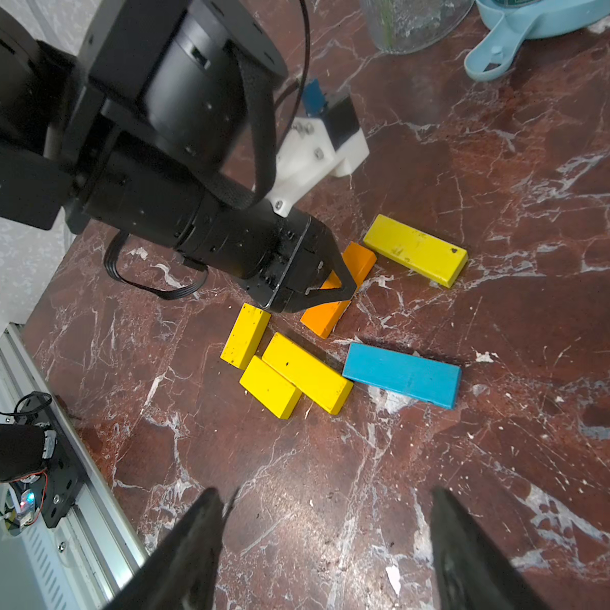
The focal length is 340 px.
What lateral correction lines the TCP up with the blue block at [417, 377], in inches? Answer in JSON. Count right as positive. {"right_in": 2.8}
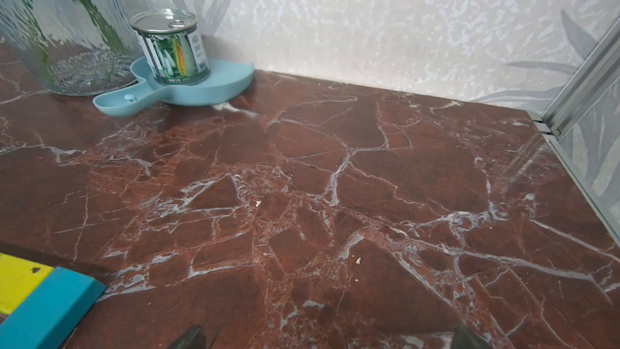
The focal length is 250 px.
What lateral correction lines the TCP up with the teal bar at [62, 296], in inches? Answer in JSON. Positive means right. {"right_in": -6.5}
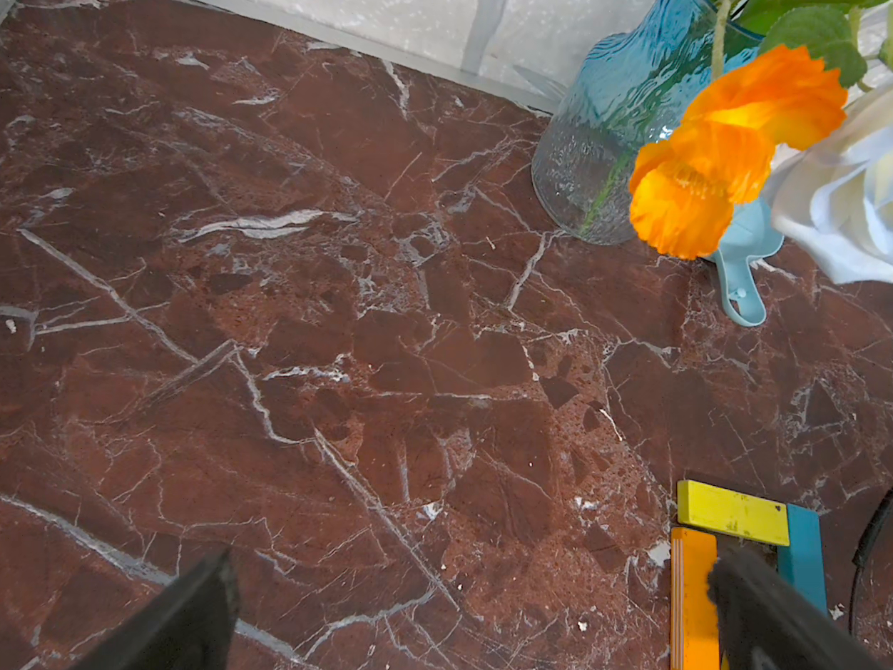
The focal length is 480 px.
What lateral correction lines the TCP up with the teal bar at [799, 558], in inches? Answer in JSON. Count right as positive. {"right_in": 9.8}
